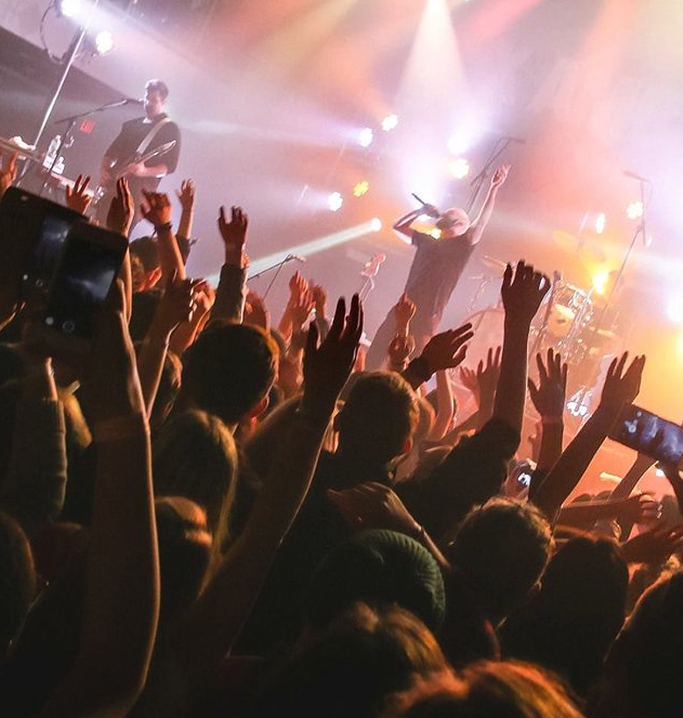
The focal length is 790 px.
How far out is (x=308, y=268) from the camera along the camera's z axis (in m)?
13.9

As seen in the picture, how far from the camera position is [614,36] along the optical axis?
12891 mm

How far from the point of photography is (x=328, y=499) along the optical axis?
191 centimetres

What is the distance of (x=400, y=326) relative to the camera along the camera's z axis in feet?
13.1

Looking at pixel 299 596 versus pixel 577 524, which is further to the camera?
pixel 577 524

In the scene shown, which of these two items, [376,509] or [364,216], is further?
[364,216]

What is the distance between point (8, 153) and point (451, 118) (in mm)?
8791

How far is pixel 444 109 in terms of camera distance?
14.0m

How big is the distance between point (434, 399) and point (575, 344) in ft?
26.2

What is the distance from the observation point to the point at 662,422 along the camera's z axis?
3.14 m

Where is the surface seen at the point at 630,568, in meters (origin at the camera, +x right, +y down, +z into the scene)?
(0.95, 0.69, 2.62)

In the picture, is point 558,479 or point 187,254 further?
point 187,254

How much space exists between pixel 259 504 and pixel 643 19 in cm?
1275

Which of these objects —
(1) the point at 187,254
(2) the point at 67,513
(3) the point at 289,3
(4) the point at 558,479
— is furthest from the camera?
(3) the point at 289,3

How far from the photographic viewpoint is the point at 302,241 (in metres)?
13.7

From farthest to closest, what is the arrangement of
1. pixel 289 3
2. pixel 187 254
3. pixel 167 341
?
pixel 289 3
pixel 187 254
pixel 167 341

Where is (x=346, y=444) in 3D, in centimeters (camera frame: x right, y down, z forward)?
(1, 22, 203)

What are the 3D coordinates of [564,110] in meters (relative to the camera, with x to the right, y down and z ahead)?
(3.89, -4.35, 13.90)

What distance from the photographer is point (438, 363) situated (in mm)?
2631

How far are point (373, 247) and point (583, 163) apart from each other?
3.96 metres

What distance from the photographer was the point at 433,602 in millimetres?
1440

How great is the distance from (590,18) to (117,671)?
1380 centimetres

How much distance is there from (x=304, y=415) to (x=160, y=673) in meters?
0.51
